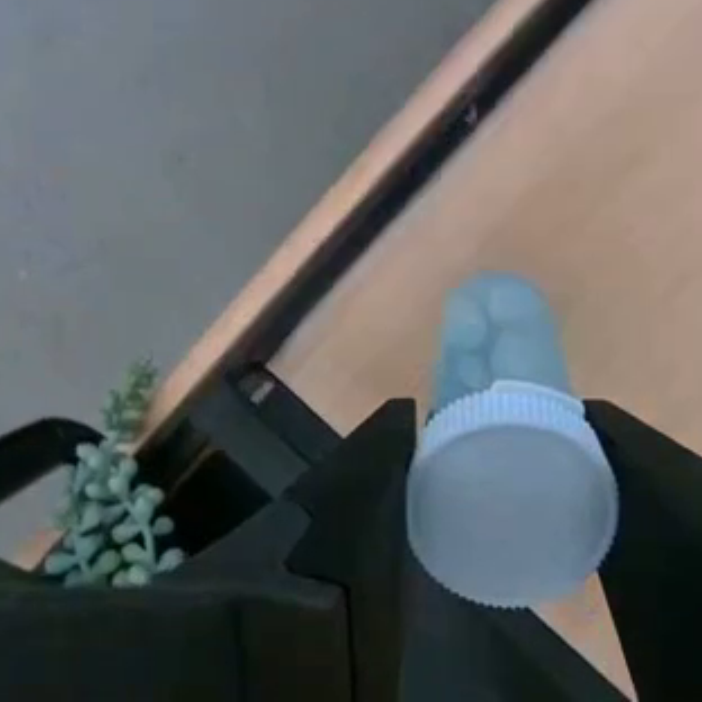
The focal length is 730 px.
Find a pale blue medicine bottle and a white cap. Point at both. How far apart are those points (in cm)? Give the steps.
Pale blue medicine bottle: at (505, 352), depth: about 11.9 cm
White cap: at (428, 516), depth: about 8.4 cm
Gap across the image: about 2.0 cm
Depth gap = 11.9 - 8.4 = 3.5 cm
Total distance = sqrt(gap across the image^2 + depth gap^2) = sqrt(2.0^2 + 3.5^2) = 4.0 cm
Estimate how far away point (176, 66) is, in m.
1.147
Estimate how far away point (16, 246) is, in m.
1.245
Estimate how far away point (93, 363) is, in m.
1.265
